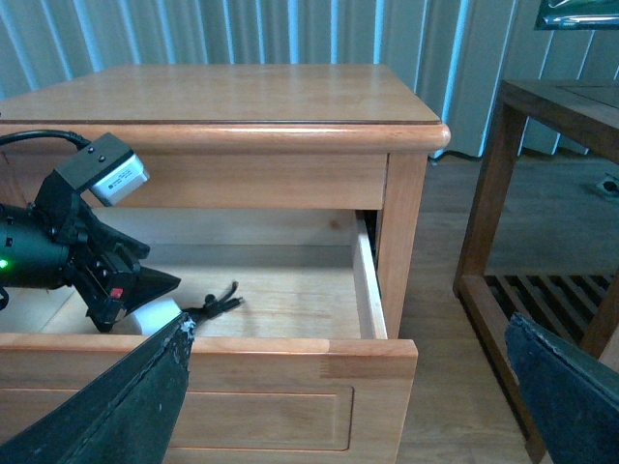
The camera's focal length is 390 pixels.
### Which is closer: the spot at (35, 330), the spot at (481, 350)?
spot at (35, 330)

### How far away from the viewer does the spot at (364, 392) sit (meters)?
0.258

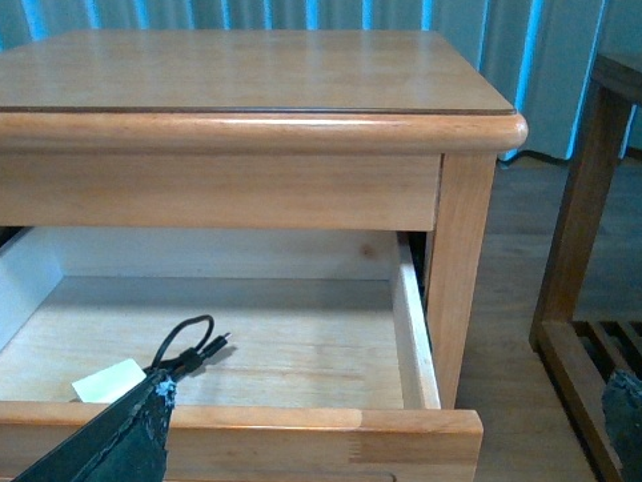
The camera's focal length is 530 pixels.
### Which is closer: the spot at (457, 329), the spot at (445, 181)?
spot at (445, 181)

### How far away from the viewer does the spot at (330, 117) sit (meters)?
0.351

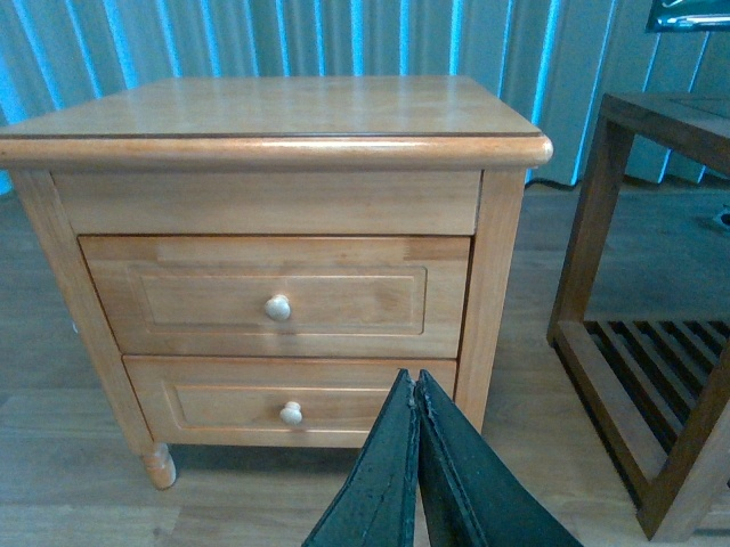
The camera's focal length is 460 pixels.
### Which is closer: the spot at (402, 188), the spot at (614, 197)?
spot at (402, 188)

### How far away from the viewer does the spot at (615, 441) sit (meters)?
0.657

